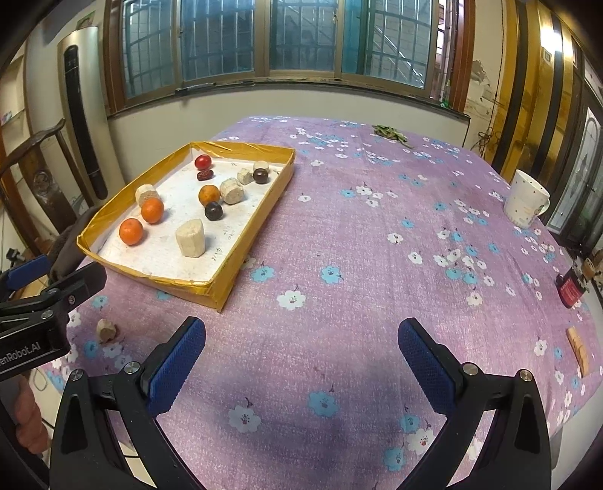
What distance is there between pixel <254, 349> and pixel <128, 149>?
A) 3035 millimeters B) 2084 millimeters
B)

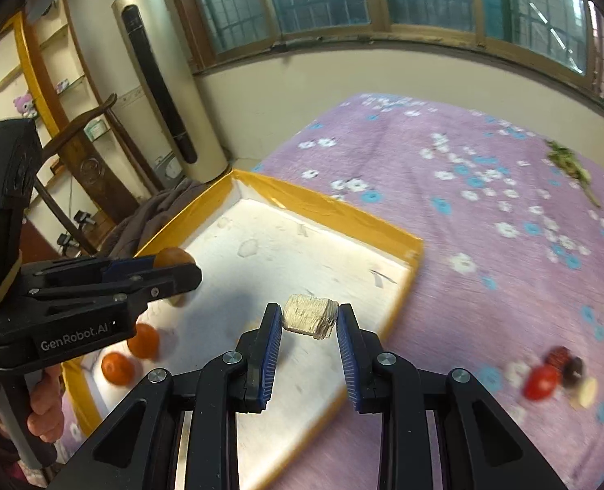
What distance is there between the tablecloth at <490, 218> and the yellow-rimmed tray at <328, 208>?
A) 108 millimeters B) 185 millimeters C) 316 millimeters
B)

